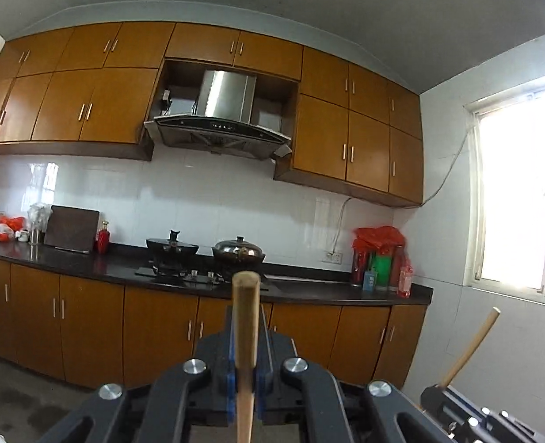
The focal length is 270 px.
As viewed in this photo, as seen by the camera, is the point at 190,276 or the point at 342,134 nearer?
the point at 190,276

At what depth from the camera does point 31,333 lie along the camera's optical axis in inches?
38.62

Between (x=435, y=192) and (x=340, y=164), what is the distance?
2.689 feet

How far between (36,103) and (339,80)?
2.156 metres

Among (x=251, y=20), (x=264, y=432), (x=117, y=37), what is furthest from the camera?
(x=251, y=20)

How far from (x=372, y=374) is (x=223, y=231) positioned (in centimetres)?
145.8

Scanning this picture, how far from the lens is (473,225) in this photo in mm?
1453

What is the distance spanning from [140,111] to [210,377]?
5.554 ft

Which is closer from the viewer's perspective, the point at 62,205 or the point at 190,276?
the point at 190,276

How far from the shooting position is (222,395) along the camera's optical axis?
6.6 cm

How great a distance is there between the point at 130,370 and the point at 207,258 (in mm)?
890

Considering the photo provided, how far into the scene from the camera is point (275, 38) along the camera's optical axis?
1650 mm

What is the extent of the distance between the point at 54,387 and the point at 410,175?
9.396 feet

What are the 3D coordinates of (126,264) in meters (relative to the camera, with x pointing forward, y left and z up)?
(1.452, 0.875, -0.246)

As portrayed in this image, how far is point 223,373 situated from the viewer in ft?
0.246

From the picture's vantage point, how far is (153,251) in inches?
56.50

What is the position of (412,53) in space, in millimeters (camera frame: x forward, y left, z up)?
(1642, -1135, 1344)

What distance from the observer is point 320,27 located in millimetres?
1759

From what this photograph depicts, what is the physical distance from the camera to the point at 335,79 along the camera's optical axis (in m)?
1.762

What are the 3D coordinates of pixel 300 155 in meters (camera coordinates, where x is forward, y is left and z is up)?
(1.659, -0.180, 0.413)

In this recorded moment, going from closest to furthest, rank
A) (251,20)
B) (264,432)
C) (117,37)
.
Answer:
(264,432) → (117,37) → (251,20)

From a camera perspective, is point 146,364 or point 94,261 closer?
point 146,364

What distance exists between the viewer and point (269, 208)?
199.1 cm
